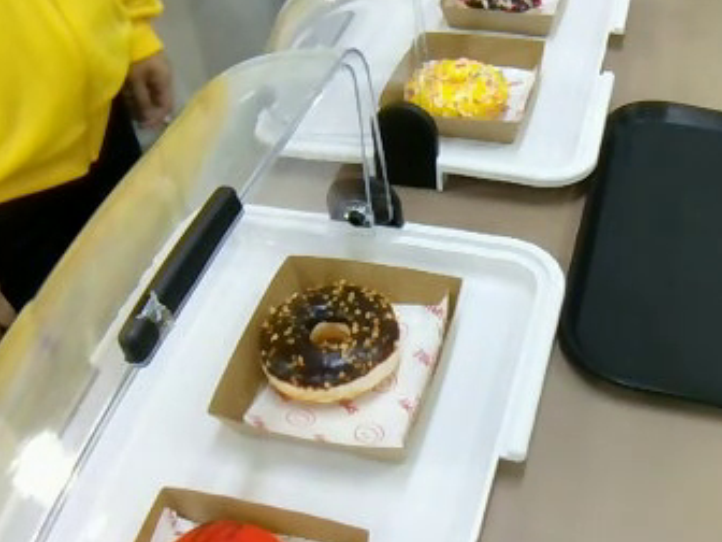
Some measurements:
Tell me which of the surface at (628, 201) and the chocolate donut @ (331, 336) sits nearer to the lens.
The chocolate donut @ (331, 336)
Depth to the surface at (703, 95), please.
28.4 inches
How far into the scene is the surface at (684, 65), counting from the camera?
30.2 inches
